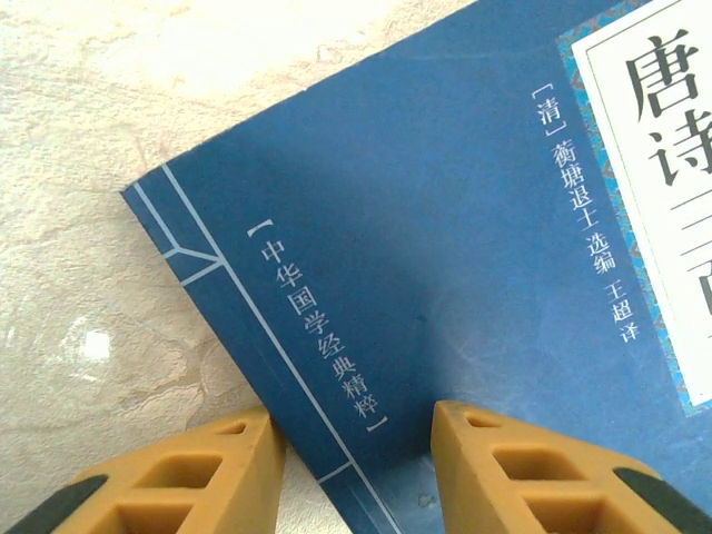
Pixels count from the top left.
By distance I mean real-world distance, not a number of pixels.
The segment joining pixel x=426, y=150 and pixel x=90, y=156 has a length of six centimetres.
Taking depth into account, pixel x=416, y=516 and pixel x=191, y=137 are nine centimetres apart.
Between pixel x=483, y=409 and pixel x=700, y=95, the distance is seven centimetres.
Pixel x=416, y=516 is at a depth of nine centimetres.
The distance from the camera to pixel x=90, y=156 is eight centimetres.
